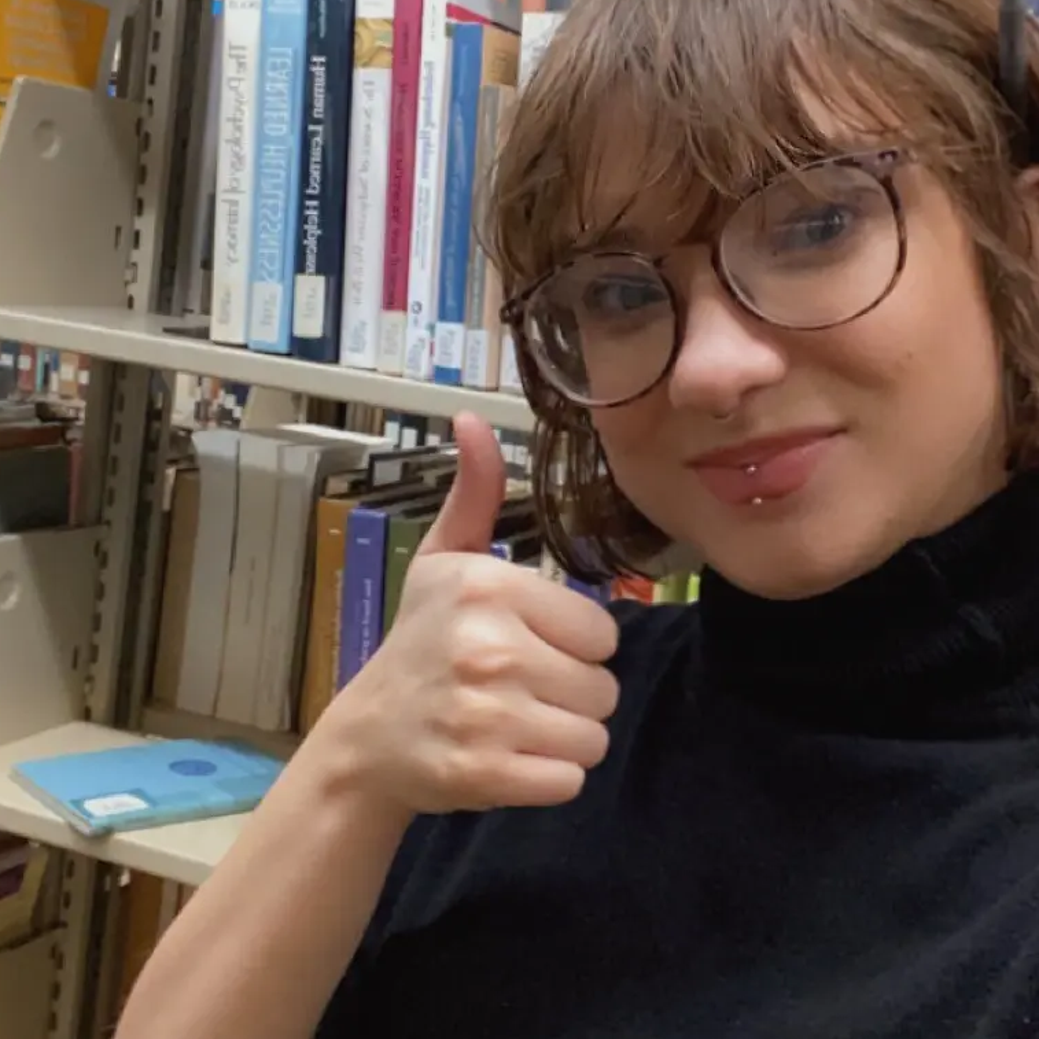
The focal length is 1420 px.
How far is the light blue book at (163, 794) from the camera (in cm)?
131.2
